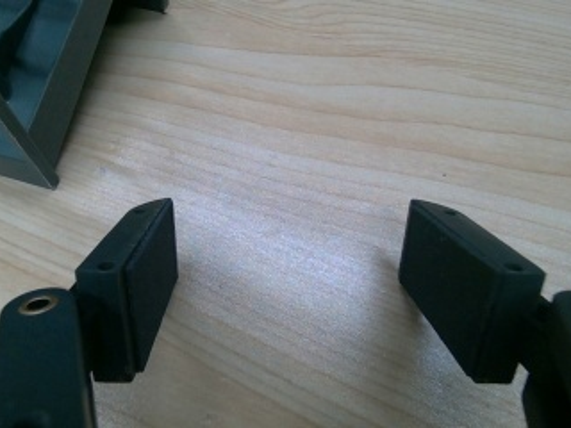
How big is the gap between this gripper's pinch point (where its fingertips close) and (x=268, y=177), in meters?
0.022

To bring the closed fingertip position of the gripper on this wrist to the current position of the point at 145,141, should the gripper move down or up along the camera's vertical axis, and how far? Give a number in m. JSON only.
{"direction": "up", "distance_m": 0.032}

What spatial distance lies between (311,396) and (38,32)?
12.3 centimetres

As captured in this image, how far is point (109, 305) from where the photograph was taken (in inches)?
2.46

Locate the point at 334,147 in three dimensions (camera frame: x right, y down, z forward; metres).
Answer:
(0.016, -0.022, 0.128)

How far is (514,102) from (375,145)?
5.6 cm

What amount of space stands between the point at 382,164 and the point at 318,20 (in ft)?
0.244

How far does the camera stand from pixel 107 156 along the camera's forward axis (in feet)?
0.397

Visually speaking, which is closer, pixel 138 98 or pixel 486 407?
pixel 486 407

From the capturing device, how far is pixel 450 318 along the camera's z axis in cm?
7.7

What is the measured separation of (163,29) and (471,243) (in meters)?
0.139

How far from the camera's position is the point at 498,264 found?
0.219 ft

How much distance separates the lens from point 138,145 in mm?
124

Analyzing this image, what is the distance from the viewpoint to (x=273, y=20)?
158 mm

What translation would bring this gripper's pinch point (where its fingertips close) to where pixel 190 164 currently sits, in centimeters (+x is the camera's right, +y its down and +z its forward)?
(-3.1, -2.4, 0.8)

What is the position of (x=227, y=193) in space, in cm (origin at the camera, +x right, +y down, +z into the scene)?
(-1.8, -0.6, 11.7)

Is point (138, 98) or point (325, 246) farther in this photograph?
point (138, 98)

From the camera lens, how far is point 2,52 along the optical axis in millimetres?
101

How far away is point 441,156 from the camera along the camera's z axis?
12.9 centimetres

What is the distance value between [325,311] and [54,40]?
0.107 meters

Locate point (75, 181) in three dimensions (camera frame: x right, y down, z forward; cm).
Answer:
(-6.5, -1.0, 11.6)

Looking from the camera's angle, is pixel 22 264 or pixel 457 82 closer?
pixel 22 264

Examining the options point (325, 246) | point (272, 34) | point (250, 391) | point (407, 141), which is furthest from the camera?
point (272, 34)

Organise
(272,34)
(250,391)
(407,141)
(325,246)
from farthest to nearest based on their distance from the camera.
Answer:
(272,34) > (407,141) > (325,246) > (250,391)

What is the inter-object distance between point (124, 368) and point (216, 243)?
0.157ft

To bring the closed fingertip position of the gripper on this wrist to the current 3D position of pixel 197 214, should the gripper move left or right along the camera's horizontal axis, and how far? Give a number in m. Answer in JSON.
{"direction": "left", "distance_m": 0.027}

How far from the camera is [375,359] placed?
9.6 centimetres
